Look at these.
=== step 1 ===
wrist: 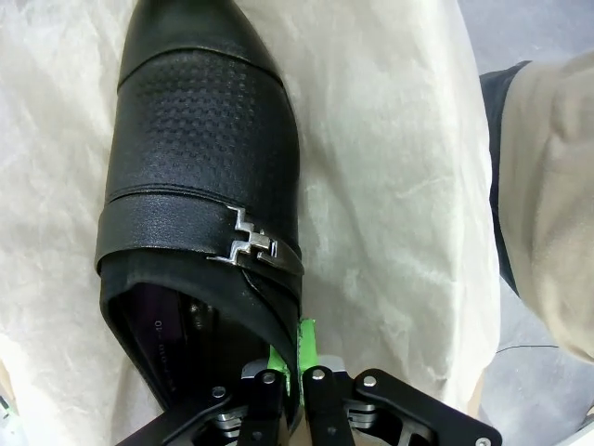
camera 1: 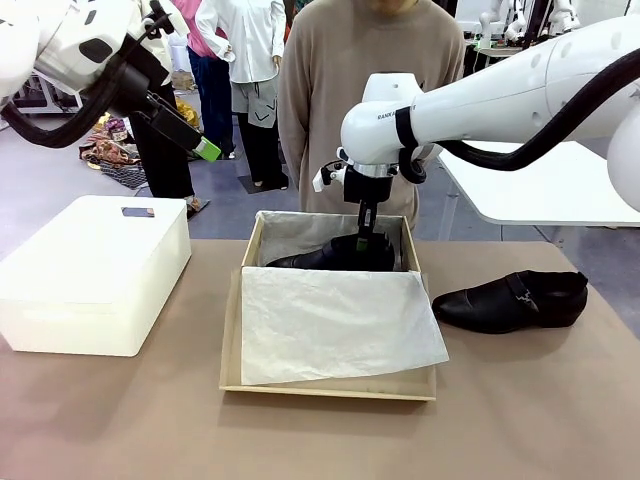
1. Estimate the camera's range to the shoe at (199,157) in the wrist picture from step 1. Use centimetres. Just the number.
10.8
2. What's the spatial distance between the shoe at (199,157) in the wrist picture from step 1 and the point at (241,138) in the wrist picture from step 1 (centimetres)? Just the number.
1.8
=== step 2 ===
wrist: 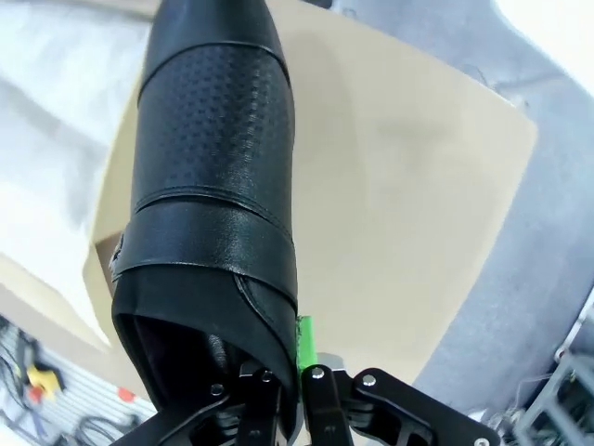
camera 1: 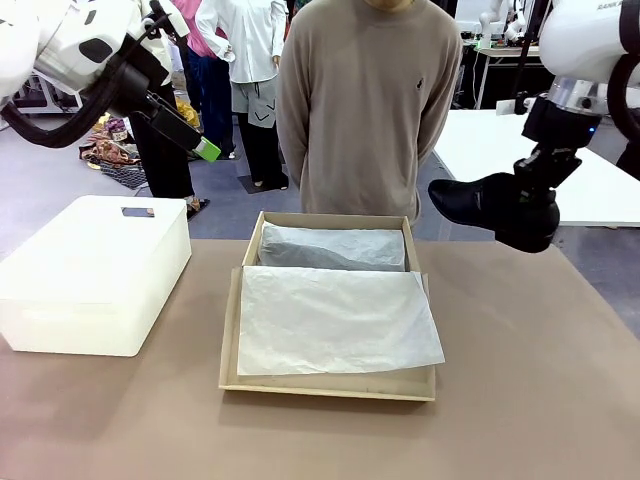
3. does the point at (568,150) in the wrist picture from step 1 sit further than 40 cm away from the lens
no
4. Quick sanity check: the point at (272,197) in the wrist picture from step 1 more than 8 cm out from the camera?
yes
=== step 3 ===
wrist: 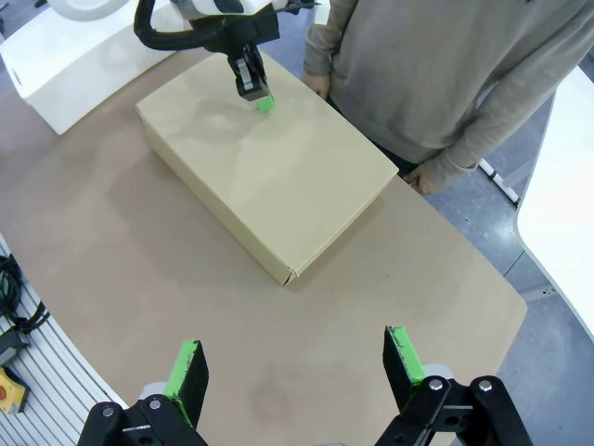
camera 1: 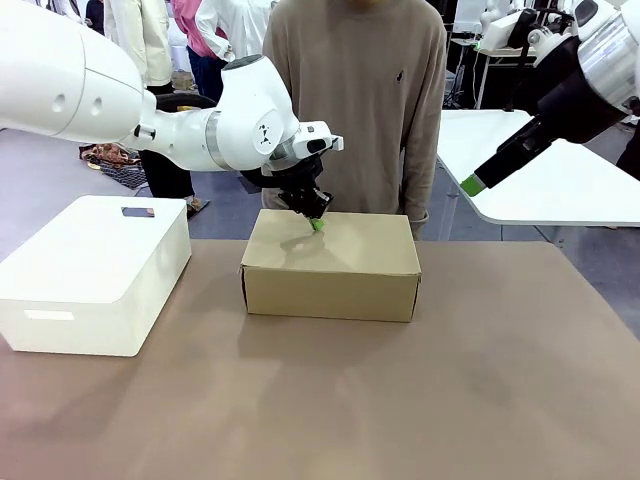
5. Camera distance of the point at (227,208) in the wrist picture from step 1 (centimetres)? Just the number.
10.6
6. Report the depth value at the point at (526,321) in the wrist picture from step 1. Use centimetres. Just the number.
119.0
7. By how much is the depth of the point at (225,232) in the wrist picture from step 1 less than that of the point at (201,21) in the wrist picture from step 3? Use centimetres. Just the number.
17.2
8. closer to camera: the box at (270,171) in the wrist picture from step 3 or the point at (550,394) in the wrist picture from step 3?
box at (270,171) in the wrist picture from step 3
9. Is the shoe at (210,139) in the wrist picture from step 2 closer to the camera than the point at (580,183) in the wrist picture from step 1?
yes
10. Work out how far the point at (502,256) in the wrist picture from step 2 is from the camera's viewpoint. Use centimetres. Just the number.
126.9
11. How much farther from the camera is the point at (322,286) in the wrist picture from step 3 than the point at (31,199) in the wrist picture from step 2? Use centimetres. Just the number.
26.5
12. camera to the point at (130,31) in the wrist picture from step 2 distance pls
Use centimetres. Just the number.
24.1
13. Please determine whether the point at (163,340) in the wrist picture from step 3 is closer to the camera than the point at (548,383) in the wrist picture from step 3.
yes
